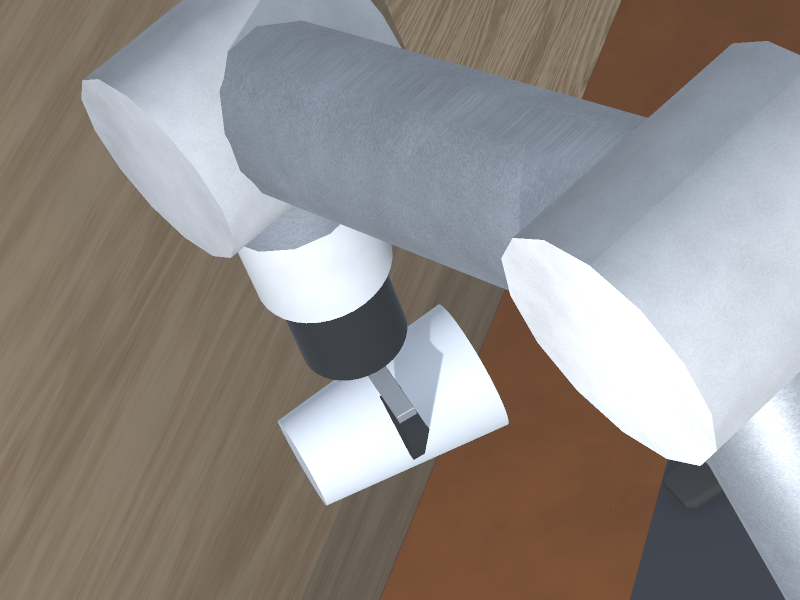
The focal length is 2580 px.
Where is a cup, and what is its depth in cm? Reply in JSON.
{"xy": [362, 428], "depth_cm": 142.1}
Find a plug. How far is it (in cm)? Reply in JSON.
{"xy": [692, 484], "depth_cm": 155.7}
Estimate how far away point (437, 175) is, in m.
1.048
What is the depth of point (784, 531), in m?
0.996
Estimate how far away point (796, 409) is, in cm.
95.9
